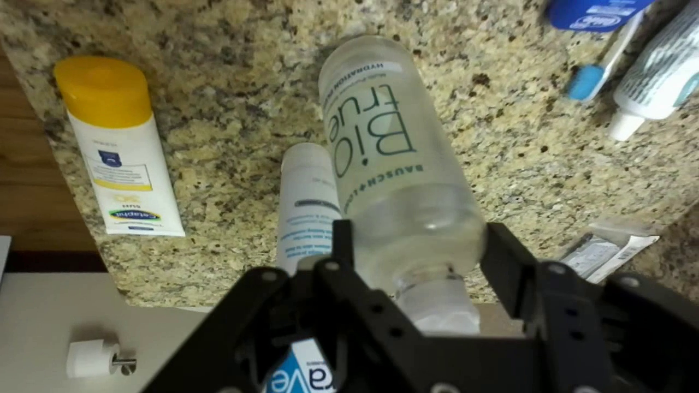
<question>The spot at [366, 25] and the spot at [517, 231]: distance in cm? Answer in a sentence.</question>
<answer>A string stretched from the spot at [366, 25] to the spot at [517, 231] would measure 27.6 centimeters.</answer>
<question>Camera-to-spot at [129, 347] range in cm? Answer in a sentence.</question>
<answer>The distance from the camera to the spot at [129, 347] is 135.8 centimeters.</answer>
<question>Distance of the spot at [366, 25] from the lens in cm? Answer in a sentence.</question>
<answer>From where the picture was taken, the spot at [366, 25] is about 22.9 centimeters away.</answer>
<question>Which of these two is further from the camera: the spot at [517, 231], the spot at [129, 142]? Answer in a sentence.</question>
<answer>Out of the spot at [517, 231] and the spot at [129, 142], the one further from the camera is the spot at [517, 231].</answer>
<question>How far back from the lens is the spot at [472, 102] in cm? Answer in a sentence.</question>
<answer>The estimated depth of the spot at [472, 102] from the camera is 28.1 centimeters.</answer>
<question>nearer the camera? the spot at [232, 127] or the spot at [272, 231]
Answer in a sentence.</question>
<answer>Of the two, the spot at [232, 127] and the spot at [272, 231], the one nearest the camera is the spot at [232, 127].</answer>
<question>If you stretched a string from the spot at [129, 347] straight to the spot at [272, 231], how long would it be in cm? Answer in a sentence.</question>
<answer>The spot at [272, 231] lies at a distance from the spot at [129, 347] of about 129.7 centimeters.</answer>
